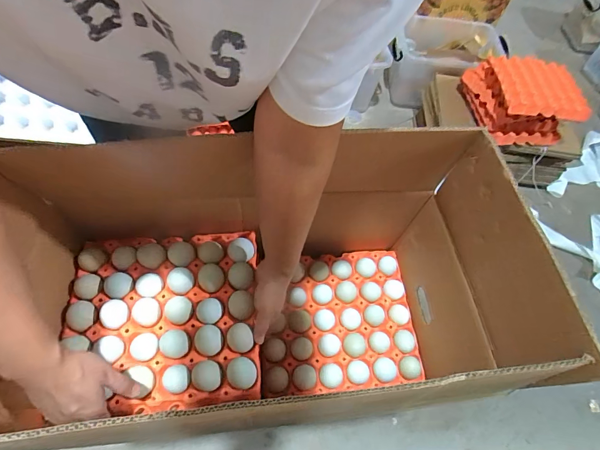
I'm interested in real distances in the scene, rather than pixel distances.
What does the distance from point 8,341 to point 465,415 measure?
109.3 centimetres

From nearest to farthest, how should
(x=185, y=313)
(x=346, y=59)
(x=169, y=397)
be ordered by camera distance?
(x=346, y=59), (x=169, y=397), (x=185, y=313)

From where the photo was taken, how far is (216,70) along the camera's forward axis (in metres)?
0.242

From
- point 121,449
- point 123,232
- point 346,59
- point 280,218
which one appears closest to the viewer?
point 346,59

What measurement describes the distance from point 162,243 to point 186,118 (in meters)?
0.261

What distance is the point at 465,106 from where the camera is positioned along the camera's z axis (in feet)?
4.158

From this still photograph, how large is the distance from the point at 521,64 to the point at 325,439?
1.404m

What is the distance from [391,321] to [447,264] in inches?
6.50

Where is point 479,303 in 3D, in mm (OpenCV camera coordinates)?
(244, 108, 452)

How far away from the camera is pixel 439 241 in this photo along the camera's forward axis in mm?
544

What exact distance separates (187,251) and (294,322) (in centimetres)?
23.1

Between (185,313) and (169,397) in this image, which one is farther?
(185,313)

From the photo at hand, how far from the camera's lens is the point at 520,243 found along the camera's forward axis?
38.4cm

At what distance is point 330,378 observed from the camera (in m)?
0.563

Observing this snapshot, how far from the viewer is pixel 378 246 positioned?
2.235 feet

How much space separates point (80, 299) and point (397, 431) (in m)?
0.863

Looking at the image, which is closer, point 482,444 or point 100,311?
point 100,311

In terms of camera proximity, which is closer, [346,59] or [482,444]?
[346,59]

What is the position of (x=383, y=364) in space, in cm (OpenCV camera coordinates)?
(14.8, 24.7, 58.2)

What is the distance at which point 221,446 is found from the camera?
848 millimetres

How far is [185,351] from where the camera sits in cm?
47.6

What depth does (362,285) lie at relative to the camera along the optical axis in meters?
0.653

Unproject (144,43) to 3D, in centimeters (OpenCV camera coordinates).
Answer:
(-11.7, -13.7, 25.3)
